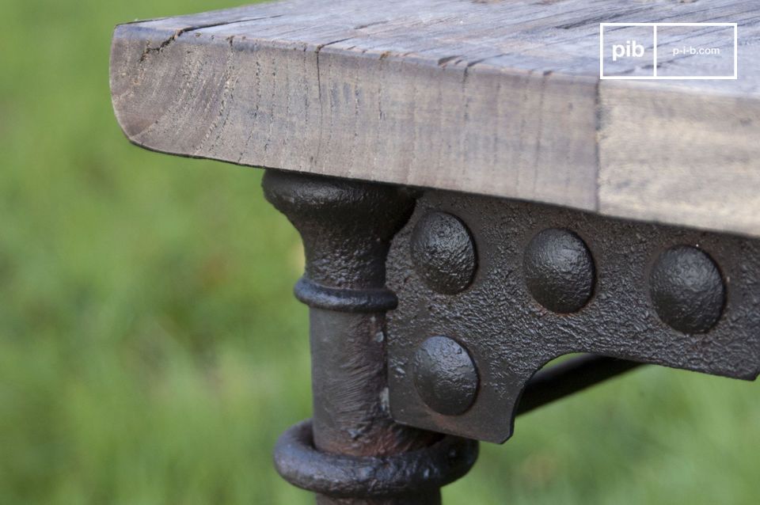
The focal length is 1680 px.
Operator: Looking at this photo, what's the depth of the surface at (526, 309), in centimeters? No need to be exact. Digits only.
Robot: 56
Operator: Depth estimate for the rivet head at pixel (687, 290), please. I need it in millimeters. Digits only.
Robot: 520
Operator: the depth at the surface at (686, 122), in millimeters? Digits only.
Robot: 474
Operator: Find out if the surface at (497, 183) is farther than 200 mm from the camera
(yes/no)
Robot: yes
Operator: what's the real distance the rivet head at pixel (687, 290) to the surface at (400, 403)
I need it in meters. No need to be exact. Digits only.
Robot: 0.13
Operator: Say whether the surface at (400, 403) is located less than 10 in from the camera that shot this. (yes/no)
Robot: no
